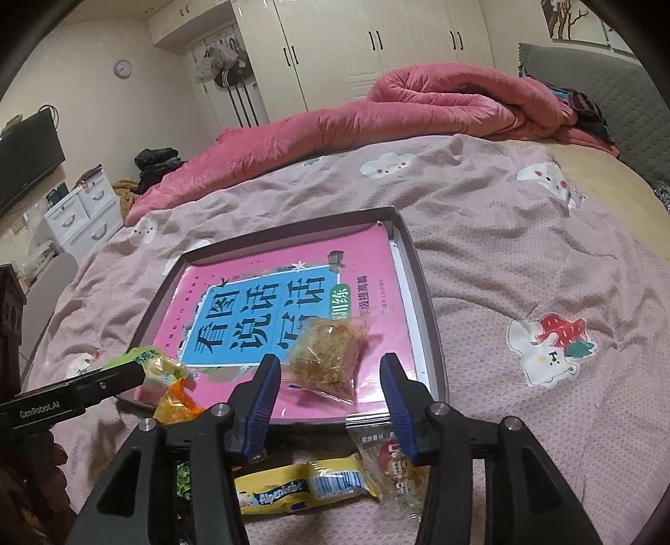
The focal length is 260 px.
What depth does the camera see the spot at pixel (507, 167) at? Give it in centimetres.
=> 33.3 cm
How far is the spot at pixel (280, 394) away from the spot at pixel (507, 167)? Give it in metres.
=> 0.481 m
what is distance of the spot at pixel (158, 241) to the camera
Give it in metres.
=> 0.462 m
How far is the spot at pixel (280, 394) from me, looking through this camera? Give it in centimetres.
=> 18.4 cm
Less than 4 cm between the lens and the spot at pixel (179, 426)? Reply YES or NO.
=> NO
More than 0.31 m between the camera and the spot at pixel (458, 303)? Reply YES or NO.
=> NO
